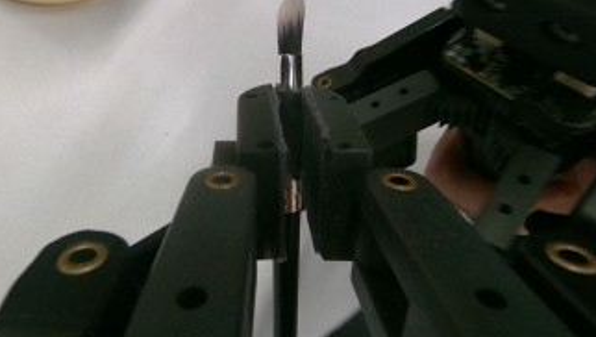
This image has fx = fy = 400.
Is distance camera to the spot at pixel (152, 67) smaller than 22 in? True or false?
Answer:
true
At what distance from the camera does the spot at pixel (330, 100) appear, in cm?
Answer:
10.6 cm
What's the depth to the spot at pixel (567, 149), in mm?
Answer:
117 mm
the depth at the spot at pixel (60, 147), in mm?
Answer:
192 mm
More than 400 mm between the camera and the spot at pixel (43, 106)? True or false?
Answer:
false
